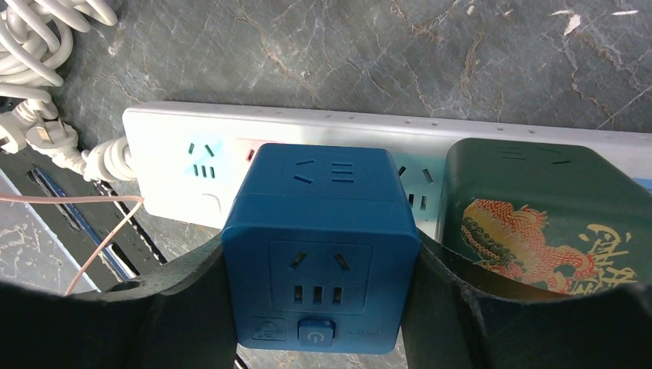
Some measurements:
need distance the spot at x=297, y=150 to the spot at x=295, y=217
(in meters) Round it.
0.05m

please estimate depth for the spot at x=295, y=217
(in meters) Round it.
0.10m

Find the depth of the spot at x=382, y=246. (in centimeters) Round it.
10cm

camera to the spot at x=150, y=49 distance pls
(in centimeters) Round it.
22cm

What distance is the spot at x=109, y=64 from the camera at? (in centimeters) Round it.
24cm

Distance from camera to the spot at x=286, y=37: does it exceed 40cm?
No

